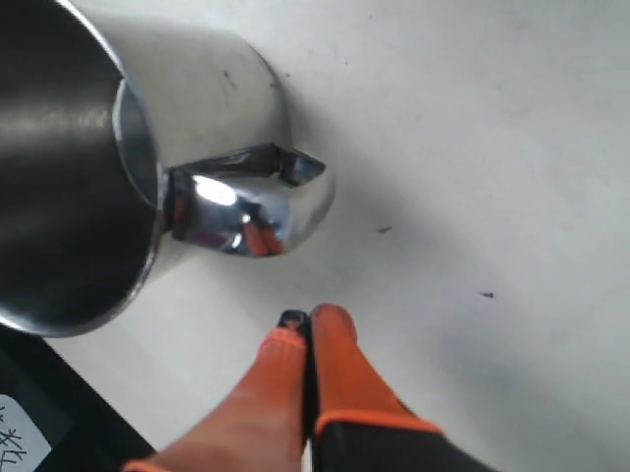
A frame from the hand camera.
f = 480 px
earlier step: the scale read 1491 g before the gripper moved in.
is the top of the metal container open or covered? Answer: it's open, and you can see down inside it.
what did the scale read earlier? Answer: it read 1491 g.
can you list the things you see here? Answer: there's a metal mug, a gripper with orange fingers, a pale surface and a black object with a whitish patch that has dark markings.
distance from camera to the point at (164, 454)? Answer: I'd estimate 6.1 cm.
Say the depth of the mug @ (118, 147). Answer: Estimated at 19.1 cm.
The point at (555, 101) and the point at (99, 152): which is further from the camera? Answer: I think the point at (99, 152).
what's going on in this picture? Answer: an orange-tipped gripper is pointing towards a shiny metal mug on a pale, slightly marked surface, with something black in the bottom left corner.
